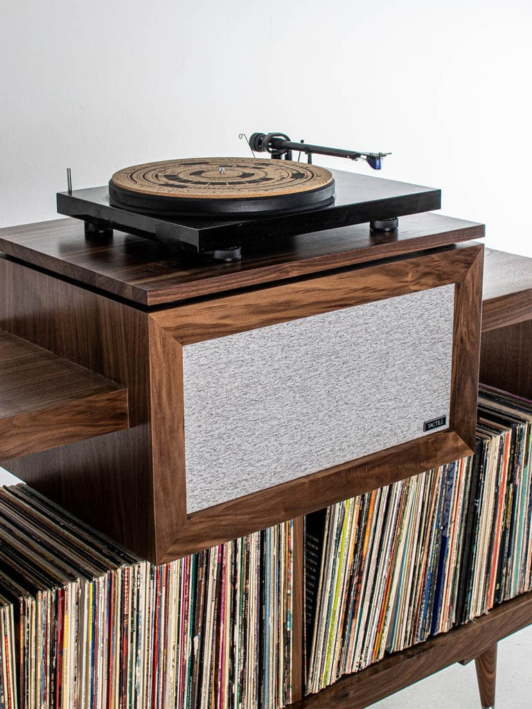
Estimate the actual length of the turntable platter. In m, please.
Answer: 0.29 meters
